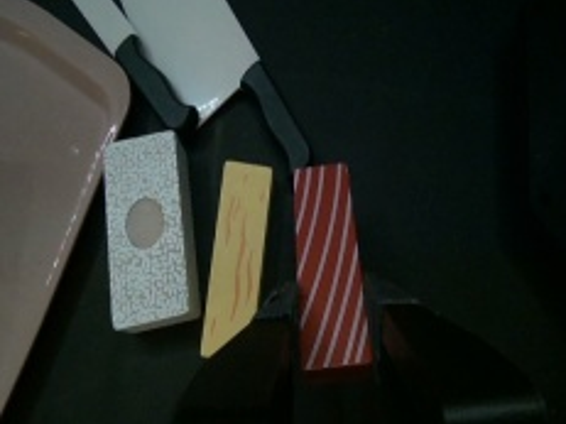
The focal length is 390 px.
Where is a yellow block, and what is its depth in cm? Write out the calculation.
Location: (246, 197)
Edge pixels: (214, 258), (260, 264)
Size in pixels = √((260 - 214)² + (264 - 258)²) = 46 px
True size ≈ 2.1 cm
Distance = focal length · true size / size in pixels = 390 · 2.1 / 46 = 17.8 cm
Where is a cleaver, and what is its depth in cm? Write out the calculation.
Location: (187, 25)
Edge pixels: (170, 77), (245, 34)
Size in pixels = √((245 - 170)² + (77 - 34)²) = 86 px
True size ≈ 4.2 cm
Distance = focal length · true size / size in pixels = 390 · 4.2 / 86 = 19.0 cm
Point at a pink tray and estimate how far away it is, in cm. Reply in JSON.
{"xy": [62, 101], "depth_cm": 19.7}
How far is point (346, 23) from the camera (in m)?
0.206
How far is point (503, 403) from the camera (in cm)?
7.3
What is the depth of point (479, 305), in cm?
18.5
